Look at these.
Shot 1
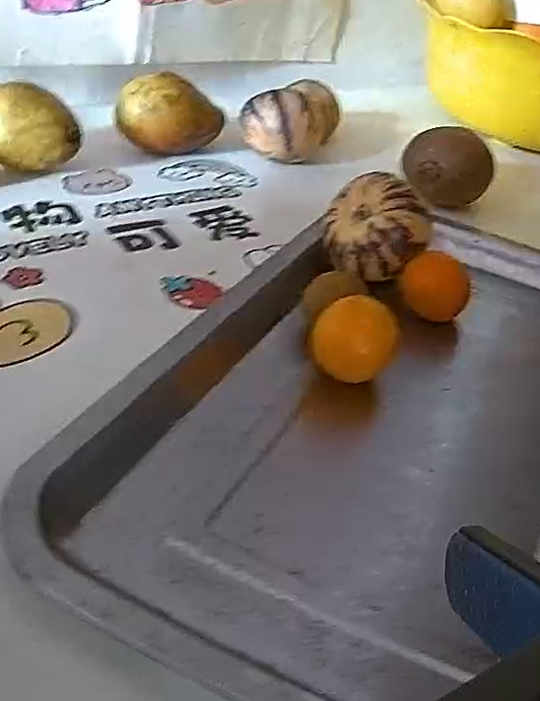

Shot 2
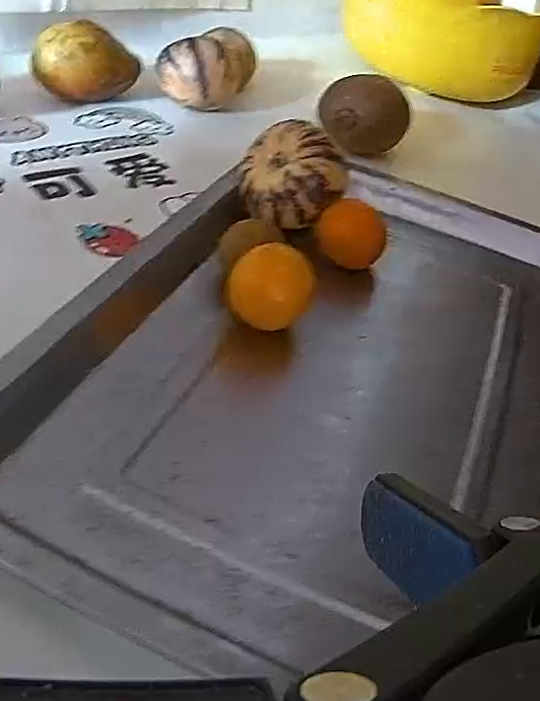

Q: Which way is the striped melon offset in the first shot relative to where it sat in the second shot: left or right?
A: right
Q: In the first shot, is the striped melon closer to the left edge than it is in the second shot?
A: no
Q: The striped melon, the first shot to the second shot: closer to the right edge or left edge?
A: left edge
